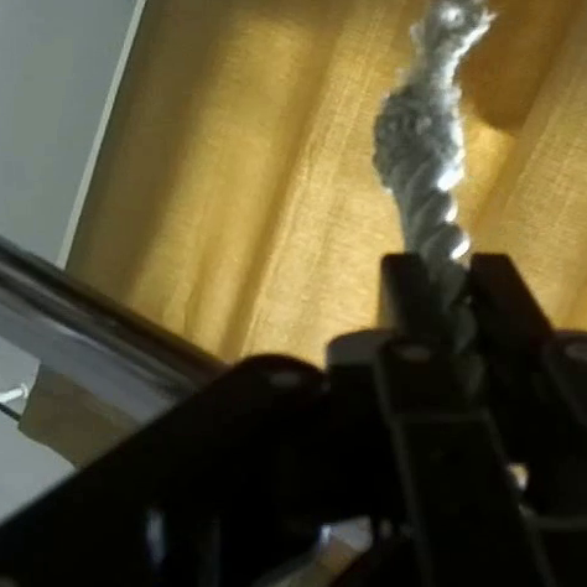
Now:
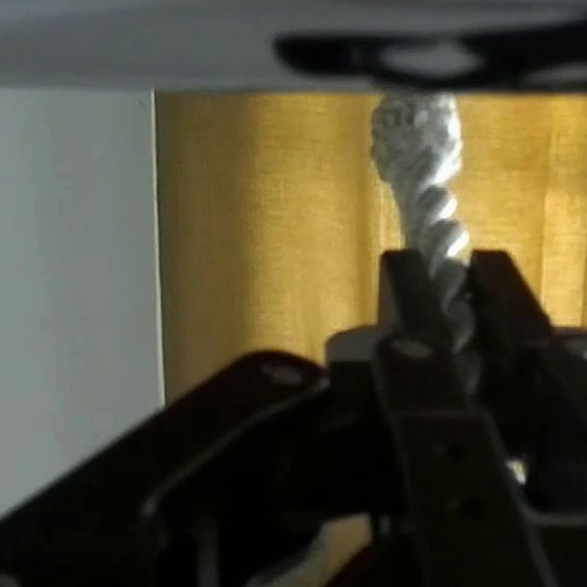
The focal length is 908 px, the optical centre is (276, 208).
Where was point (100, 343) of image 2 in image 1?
[20, 180]
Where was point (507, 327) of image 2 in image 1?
on the gripper
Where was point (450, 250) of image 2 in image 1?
moved
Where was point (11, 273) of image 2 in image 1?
out of view
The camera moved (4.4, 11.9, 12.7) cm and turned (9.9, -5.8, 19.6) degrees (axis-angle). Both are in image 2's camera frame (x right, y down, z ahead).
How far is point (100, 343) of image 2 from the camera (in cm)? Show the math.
Match in image 1: (20, 180)
Lens distortion: small
Corrected for the turn = (20, 180) rotated by (-9.9, 5.8, -19.6) degrees = (144, 406)
Shift in y = 406 - 343 = 63 px
Pixels from centre = 406 - 208 = 198 px
Depth = (focal length * move down - pixels from centre * move ahead) / shift = (908 * 11.9 - 198 * 12.7) / 63 = (10805.2 - 2514.6) / 63 = 8290.6 / 63 = 131.6 cm
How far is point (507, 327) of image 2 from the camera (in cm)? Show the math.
Match in image 1: it moves with the camera, so can't triangulate
Depth: about 14.0 cm
